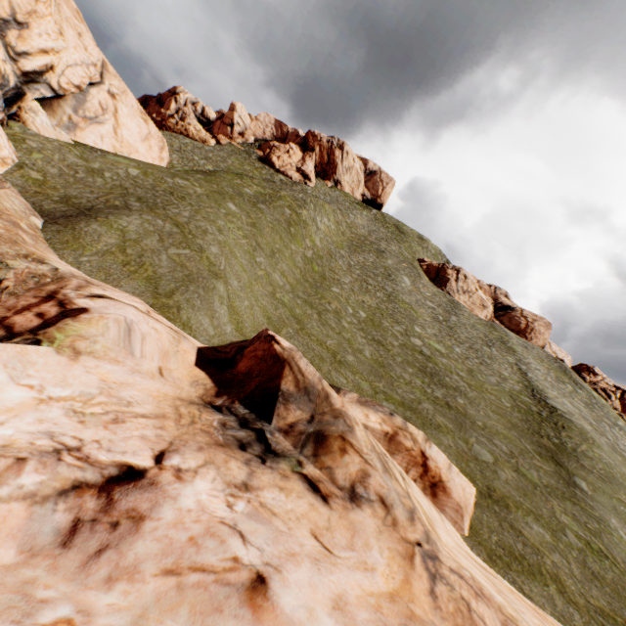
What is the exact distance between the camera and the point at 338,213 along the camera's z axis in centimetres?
5356

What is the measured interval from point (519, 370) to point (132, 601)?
39.0 metres

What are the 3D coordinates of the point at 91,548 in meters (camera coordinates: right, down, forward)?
(-2.85, 3.03, 4.03)

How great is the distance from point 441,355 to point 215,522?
90.8 ft

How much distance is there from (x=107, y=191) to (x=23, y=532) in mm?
18436

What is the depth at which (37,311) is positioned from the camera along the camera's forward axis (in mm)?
7969

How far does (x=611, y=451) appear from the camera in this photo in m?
24.5

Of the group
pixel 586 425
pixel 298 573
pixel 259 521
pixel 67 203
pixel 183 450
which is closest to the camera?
pixel 298 573

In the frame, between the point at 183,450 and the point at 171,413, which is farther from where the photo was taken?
the point at 171,413

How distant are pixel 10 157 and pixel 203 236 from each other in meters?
9.48

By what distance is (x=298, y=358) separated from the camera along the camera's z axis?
36.7 feet

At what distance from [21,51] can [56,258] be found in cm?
1456

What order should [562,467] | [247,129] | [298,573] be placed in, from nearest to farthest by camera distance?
[298,573], [562,467], [247,129]

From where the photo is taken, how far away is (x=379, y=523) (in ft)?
22.3

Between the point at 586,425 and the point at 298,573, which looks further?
the point at 586,425

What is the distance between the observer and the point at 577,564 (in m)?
12.2

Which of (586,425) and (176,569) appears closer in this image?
(176,569)

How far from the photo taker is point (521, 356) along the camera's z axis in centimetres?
3947

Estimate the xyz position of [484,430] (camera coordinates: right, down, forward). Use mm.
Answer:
(10737, 7372, 19578)

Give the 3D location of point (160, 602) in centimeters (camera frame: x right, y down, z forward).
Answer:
(-171, 325, 352)

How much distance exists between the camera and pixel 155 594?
360 cm

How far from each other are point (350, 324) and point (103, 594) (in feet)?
76.0

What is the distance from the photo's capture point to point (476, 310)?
5234cm
